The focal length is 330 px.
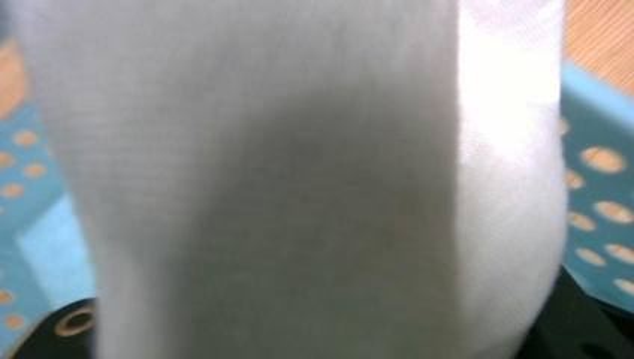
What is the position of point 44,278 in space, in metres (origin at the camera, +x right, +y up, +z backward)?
(-0.153, -0.055, -0.180)

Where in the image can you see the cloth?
(299, 172)

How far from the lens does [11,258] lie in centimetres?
17.5

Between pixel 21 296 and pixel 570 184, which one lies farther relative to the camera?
pixel 21 296

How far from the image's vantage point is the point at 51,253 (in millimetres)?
182

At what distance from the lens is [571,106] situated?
79 mm

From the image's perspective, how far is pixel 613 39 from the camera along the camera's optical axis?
0.161m

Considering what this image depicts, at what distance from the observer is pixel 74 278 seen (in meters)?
0.180

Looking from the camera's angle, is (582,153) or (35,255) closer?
(582,153)

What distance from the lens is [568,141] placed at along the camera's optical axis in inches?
3.41

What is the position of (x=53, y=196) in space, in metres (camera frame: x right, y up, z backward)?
(-0.149, -0.010, -0.181)

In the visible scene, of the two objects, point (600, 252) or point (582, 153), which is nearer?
point (582, 153)

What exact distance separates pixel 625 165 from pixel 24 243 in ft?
0.868

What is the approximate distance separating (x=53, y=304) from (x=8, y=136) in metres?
0.093

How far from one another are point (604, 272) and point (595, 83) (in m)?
0.079

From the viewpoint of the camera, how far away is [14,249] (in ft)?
0.584

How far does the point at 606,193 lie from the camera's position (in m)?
0.090
